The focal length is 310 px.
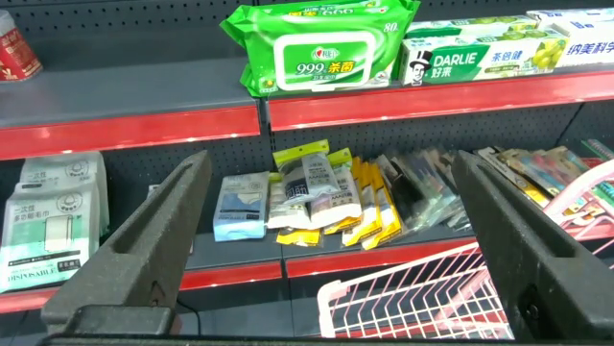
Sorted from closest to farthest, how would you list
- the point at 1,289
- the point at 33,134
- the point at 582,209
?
the point at 33,134, the point at 1,289, the point at 582,209

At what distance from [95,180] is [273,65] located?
621 millimetres

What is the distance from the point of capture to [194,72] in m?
0.468

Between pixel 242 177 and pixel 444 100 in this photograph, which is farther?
pixel 242 177

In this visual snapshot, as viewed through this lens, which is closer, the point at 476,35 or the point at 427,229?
the point at 476,35

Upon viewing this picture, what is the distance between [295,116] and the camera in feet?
1.359

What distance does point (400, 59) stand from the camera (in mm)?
415

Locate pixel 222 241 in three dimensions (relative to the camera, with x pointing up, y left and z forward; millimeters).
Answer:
(-167, 206, 751)

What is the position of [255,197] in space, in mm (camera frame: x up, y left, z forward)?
(-64, 132, 794)

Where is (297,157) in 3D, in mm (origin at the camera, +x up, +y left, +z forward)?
(40, 27, 848)

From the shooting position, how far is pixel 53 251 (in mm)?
670

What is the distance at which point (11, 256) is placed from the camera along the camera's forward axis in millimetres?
663

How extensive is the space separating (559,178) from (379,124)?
1.882ft

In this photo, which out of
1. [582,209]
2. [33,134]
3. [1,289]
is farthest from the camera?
[582,209]

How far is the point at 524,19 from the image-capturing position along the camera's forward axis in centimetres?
47.1

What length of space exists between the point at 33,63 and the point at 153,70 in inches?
7.28

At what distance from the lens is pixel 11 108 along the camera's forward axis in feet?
1.315

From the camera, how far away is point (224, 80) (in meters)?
0.448

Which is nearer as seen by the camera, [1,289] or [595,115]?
[1,289]

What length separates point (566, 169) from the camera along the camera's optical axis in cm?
94.4

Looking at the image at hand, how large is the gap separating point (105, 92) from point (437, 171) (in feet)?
2.640

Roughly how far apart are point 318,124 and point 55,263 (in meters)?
0.658

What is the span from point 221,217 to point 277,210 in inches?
5.32
